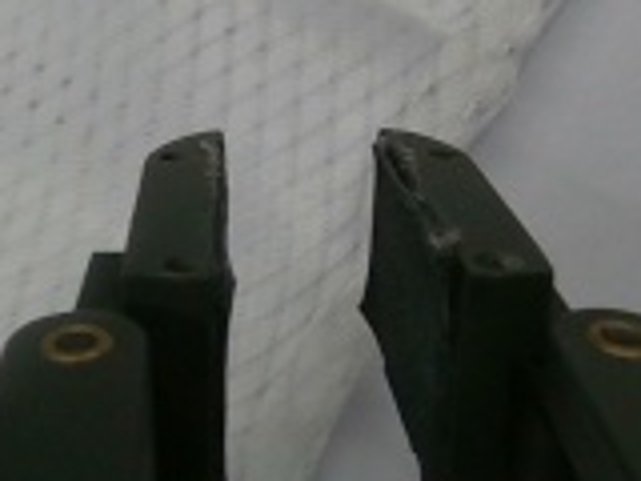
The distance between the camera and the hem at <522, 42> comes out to 159mm.
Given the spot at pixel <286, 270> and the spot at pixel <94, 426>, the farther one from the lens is the spot at pixel <286, 270>.
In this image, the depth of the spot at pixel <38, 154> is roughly 157mm.
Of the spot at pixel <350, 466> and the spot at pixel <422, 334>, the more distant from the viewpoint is the spot at pixel <350, 466>.
